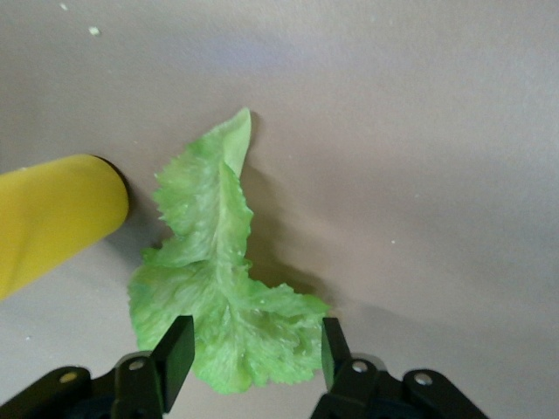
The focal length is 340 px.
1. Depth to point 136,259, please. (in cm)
Approximately 20.7 centimetres.
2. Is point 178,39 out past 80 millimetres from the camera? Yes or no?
Yes.
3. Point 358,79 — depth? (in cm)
Approximately 14.1 centimetres.
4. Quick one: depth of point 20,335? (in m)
Approximately 0.265 metres.
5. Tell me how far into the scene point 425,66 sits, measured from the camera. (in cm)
Approximately 13.3 centimetres.
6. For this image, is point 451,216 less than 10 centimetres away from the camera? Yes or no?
No.
